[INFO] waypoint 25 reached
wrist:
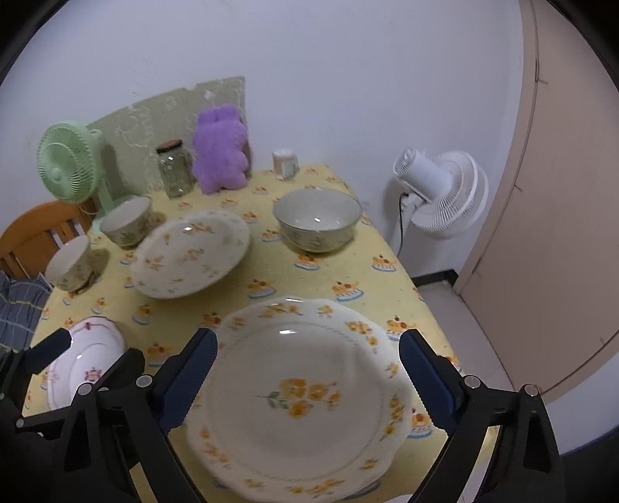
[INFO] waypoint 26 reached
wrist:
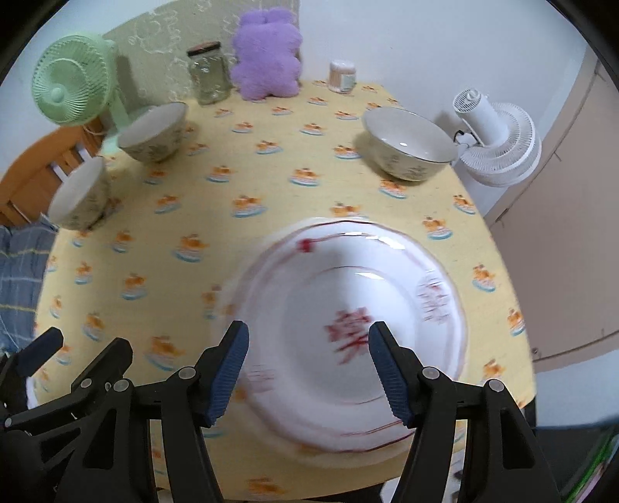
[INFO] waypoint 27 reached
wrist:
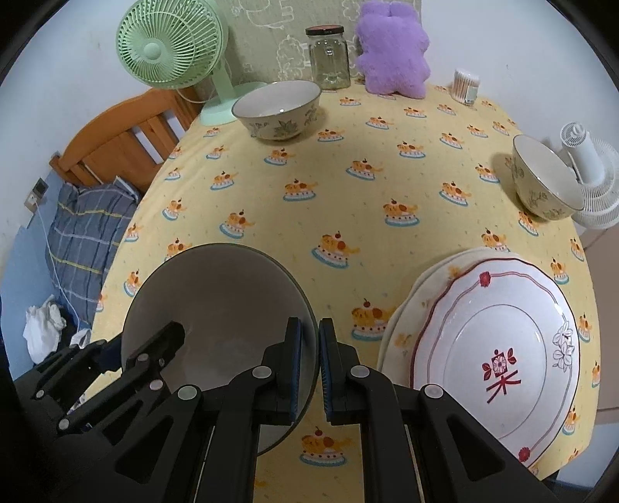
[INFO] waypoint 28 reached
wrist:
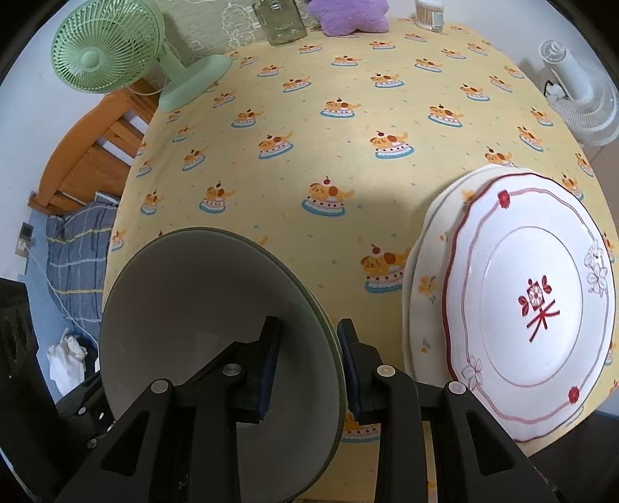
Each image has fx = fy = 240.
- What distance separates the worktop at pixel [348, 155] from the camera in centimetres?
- 20.0 centimeters or so.
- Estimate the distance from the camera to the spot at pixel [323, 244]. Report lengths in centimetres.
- Close to 18.5 centimeters.
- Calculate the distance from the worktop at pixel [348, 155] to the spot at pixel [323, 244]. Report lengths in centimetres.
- They're about 8.9 centimeters apart.
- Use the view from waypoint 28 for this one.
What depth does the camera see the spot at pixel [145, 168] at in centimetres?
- That's 28.6 centimeters.
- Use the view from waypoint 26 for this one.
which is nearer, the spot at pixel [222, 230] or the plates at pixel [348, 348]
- Pretty sure it's the plates at pixel [348, 348].
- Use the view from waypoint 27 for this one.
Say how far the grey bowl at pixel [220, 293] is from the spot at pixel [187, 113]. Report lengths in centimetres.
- ~60.8 centimeters
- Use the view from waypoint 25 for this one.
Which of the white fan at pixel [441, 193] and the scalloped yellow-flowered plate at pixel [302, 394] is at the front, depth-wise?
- That's the scalloped yellow-flowered plate.
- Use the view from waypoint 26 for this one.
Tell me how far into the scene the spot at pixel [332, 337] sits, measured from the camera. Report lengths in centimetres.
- Its depth is about 18.3 centimeters.
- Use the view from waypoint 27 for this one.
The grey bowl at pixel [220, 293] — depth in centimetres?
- It's about 14.8 centimeters away.
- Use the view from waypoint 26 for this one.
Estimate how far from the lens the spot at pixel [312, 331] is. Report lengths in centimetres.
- Approximately 18.5 centimeters.
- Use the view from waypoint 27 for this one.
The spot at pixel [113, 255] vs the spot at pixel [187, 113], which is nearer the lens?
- The closer one is the spot at pixel [187, 113].
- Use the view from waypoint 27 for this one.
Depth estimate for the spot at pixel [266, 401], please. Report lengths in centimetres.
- Somewhere near 6.8 centimeters.
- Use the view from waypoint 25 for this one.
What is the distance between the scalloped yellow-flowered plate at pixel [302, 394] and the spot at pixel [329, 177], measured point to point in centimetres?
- They're about 52.3 centimeters apart.
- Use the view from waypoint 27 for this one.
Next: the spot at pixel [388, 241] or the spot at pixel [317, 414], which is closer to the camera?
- Going with the spot at pixel [317, 414].
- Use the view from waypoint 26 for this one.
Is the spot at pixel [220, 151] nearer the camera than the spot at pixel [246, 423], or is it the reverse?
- the spot at pixel [246, 423]
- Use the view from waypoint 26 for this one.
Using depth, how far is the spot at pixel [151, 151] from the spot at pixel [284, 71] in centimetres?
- Looks like 28.9 centimeters.
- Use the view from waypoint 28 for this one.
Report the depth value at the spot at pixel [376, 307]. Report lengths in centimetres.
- Estimated at 16.4 centimeters.
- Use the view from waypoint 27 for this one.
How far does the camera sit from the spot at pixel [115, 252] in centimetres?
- 64.4 centimeters.
